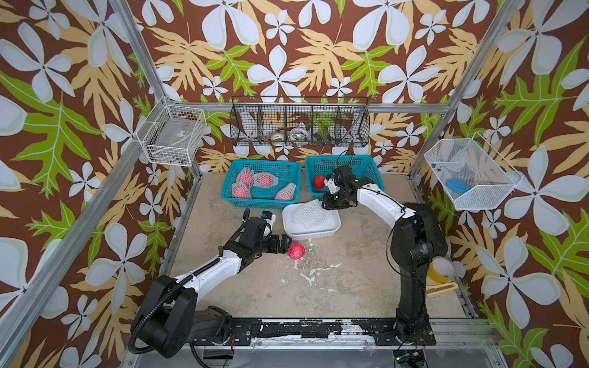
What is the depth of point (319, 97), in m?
0.95
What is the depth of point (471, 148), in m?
0.85
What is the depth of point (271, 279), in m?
0.88
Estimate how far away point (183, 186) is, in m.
1.12
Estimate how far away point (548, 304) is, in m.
0.59
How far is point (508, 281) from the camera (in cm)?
69.7
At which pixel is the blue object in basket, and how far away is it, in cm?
(457, 185), 81.6 cm
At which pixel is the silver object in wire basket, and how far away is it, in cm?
(298, 135), 98.4 cm
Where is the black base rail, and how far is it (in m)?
(384, 333), 0.754 m
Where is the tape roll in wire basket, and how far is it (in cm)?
(277, 137), 97.6 cm
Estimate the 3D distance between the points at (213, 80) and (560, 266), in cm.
120.2
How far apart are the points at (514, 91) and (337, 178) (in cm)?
58.4
